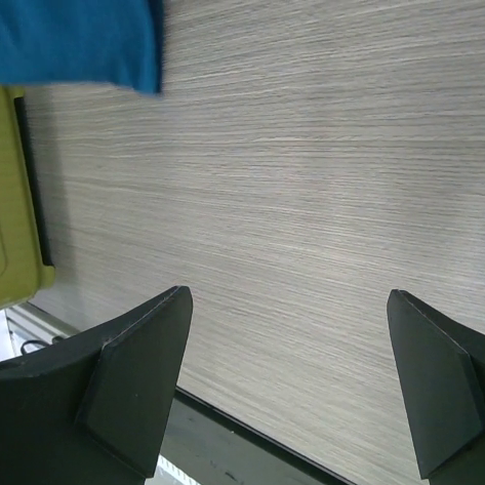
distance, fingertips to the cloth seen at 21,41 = 410 millimeters
